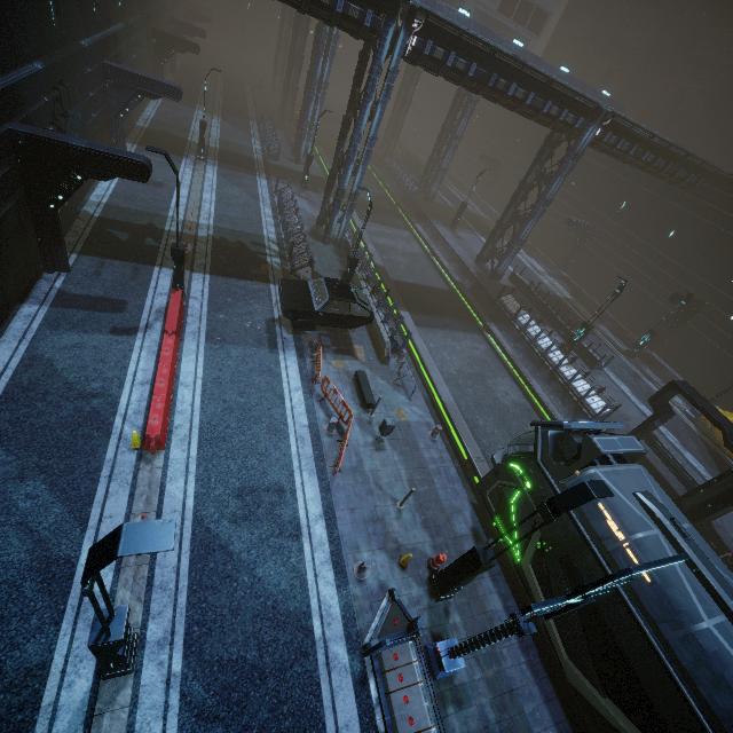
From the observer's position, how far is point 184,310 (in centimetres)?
1497

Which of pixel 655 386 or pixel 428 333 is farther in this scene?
pixel 655 386

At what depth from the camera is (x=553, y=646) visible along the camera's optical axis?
10.3 m

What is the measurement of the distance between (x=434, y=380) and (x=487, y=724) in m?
12.1

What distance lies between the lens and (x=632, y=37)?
47.9m

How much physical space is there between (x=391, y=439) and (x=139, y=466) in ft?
26.4

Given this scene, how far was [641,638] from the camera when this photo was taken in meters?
7.94

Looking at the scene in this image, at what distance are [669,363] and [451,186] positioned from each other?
33.8m

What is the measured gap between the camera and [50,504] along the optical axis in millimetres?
8711

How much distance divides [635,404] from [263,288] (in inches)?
891

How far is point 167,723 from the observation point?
6.89 meters

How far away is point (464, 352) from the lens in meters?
22.1

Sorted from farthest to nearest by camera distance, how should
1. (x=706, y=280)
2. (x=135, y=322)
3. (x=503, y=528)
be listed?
(x=706, y=280) > (x=135, y=322) > (x=503, y=528)

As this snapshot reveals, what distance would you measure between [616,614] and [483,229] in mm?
37504

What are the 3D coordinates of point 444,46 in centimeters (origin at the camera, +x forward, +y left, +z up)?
(1805, -386, 1576)

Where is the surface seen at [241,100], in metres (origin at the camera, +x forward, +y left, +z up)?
(43.97, 15.05, 31.95)

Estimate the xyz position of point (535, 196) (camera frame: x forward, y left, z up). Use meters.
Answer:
(42.06, -19.39, 19.52)

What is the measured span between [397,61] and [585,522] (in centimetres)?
2092

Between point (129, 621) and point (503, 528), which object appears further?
point (503, 528)

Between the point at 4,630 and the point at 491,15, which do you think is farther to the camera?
the point at 491,15

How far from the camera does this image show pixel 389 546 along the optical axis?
1077cm

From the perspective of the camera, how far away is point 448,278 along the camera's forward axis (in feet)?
94.2

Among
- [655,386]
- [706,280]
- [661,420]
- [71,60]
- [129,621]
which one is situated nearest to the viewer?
[129,621]
